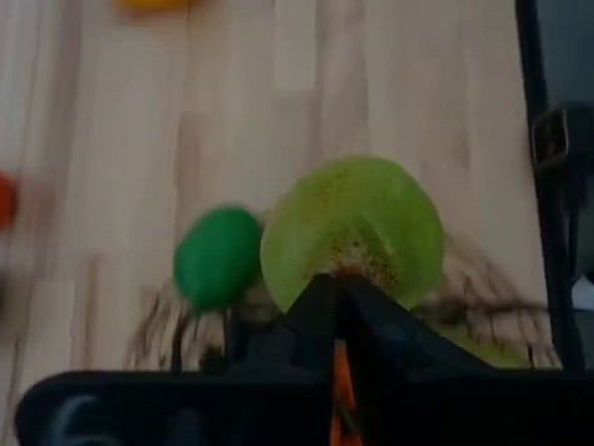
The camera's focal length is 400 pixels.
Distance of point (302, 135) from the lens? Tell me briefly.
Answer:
Roughly 39.0 centimeters.
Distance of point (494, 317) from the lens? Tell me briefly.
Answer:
Roughly 33.3 centimeters.
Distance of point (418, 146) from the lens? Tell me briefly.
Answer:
Roughly 38.1 centimeters.
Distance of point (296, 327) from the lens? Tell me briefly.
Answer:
Roughly 7.3 centimeters.
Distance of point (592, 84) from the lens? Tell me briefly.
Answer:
Roughly 37.7 centimeters.
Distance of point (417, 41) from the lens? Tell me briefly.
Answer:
Roughly 40.2 centimeters.
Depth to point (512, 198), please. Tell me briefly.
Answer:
I'd estimate 36.6 centimeters.
